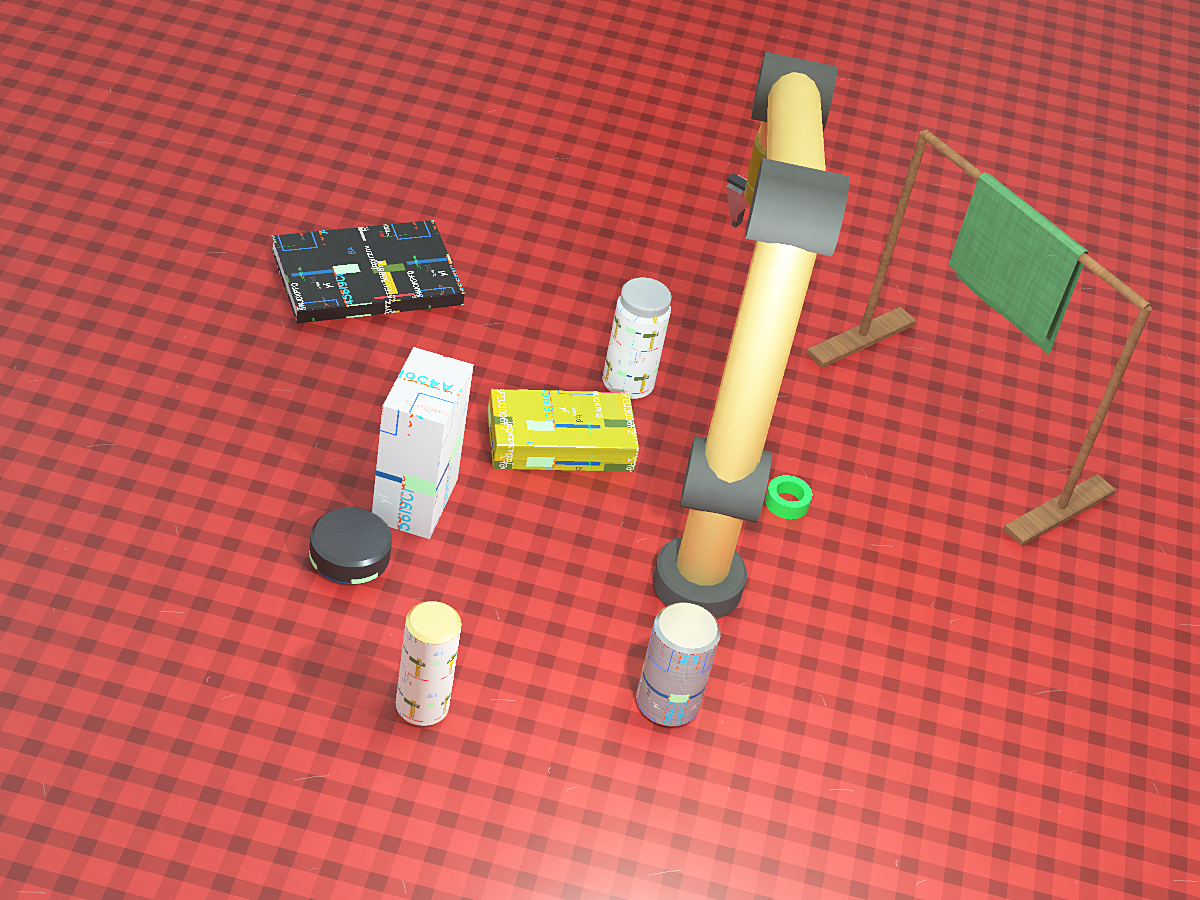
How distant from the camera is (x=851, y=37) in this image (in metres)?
3.092

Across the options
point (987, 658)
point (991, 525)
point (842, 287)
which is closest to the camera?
point (987, 658)

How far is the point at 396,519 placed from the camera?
226.4 cm

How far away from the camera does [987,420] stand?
2537 mm

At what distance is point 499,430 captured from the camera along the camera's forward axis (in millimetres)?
2350

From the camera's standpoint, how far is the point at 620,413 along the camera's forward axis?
94.38 inches

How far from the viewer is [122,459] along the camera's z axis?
7.512 feet

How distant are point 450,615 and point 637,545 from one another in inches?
13.53

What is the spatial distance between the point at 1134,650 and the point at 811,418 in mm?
460

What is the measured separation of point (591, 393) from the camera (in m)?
2.414

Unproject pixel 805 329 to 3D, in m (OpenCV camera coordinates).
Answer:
(0.253, -0.148, 2.609)

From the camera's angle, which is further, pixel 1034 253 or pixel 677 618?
pixel 1034 253

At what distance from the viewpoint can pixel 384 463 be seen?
221.2cm

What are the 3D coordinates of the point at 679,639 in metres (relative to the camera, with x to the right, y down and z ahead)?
(0.077, 0.184, 2.059)

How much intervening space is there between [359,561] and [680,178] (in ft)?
2.768

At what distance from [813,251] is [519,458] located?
547 millimetres

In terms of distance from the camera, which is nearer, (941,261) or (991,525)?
(991,525)
